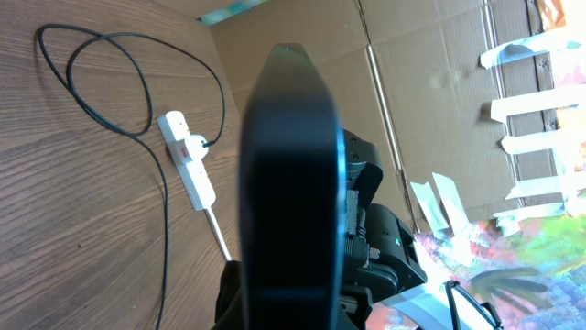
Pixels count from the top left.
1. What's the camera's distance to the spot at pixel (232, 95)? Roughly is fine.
~95 centimeters
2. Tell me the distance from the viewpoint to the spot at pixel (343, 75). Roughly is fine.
~88 centimeters
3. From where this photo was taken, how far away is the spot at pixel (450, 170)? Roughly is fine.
~88 centimeters
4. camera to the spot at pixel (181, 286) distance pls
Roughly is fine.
~52 centimeters
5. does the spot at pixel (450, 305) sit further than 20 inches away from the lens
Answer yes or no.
no
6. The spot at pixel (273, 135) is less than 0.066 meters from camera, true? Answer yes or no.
yes
